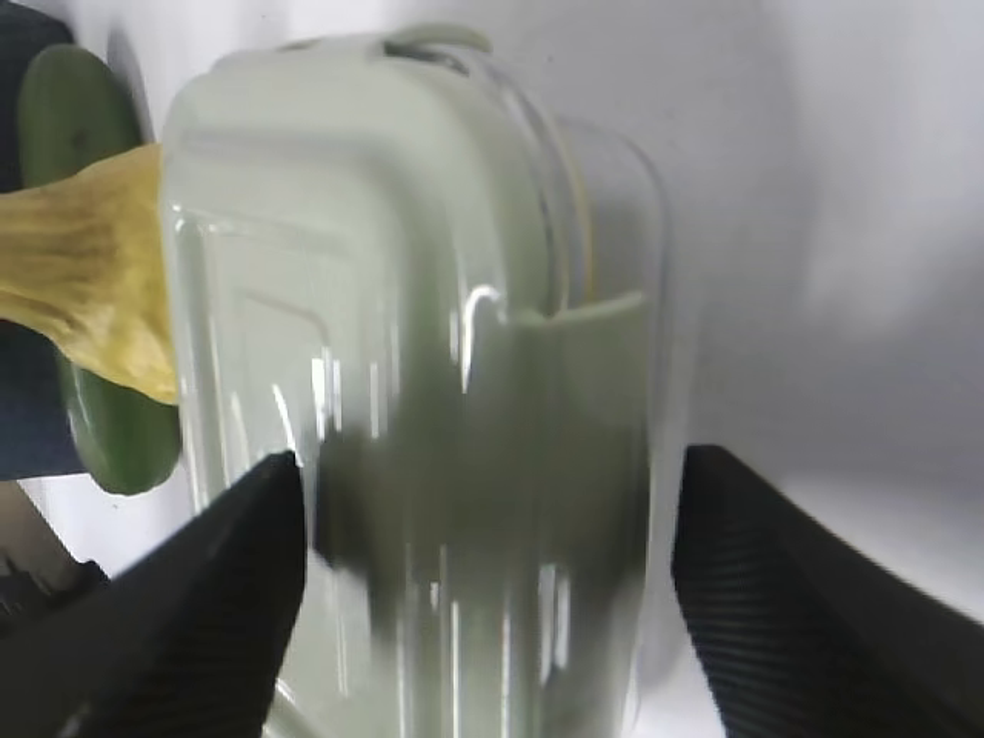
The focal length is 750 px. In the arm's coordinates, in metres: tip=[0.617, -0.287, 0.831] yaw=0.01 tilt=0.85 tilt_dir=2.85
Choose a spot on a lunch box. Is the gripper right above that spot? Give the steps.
Lunch box: at (417, 398)
Spot straight below the gripper: (488, 499)
Gap right in the image ≈ 0.007 m (measured in the arm's xy plane; from this camera angle, the point appears left of the landing spot)
Gap up in the image ≈ 0.022 m
Image right, in the arm's axes = (cos(yaw), sin(yaw)) = (cos(0.01), sin(0.01)) = (1.000, 0.010)
Image up, in the arm's axes = (-sin(yaw), cos(yaw)) = (-0.010, 1.000)
Move = gap right × image right + gap up × image up = 0.007 × (1.000, 0.010) + 0.022 × (-0.010, 1.000) = (0.007, 0.022) m
Target = tip + move = (0.617, -0.287) + (0.007, 0.022) = (0.624, -0.265) m
Distance to move = √(0.007² + 0.022²) = 0.023 m
Lined up (within 0.02 m)? 0.023 ≥ 0.02, so no
